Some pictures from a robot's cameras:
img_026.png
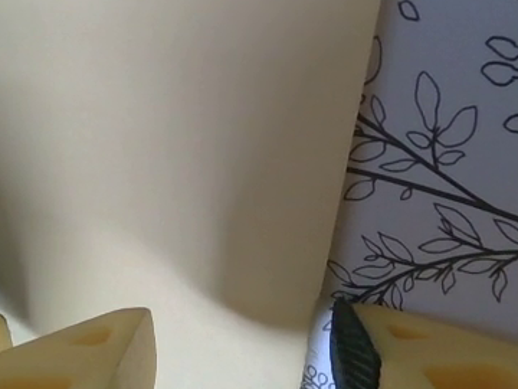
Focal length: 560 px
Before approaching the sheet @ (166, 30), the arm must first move 1.4cm left and 4.4cm up.
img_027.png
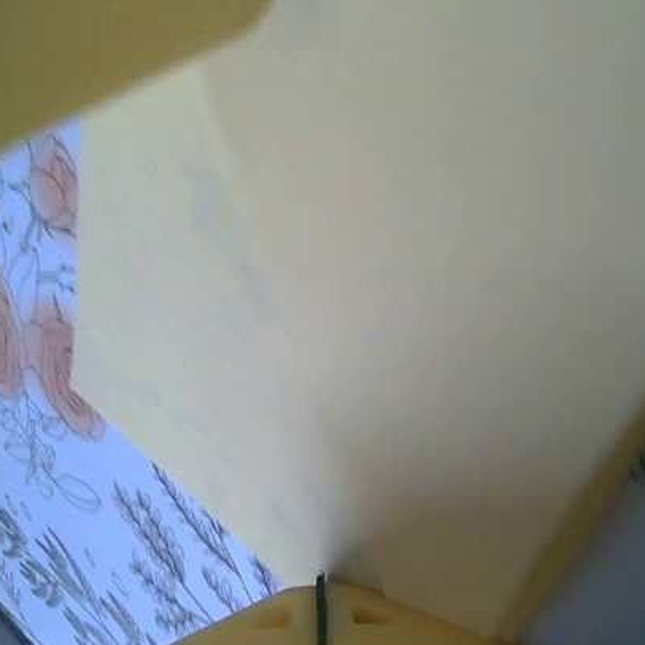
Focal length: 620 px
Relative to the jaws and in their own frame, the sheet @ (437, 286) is 1.2cm right, 5.3cm up and 0.5cm back.
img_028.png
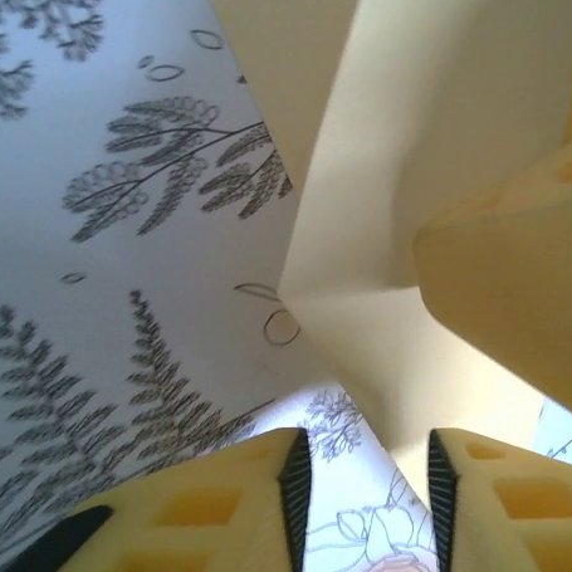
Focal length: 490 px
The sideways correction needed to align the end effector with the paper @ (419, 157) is 0.8cm right.
